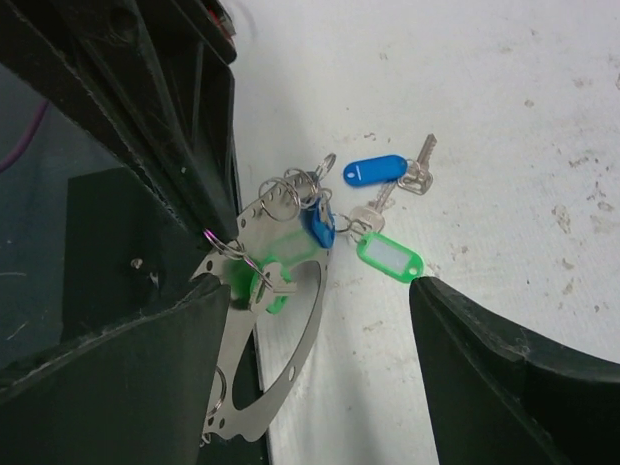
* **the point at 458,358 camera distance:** 95 mm.
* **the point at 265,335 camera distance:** 294 mm.
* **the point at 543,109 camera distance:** 337 mm.
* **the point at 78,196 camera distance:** 352 mm.
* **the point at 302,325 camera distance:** 293 mm.
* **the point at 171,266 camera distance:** 320 mm.
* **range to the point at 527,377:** 64 mm.
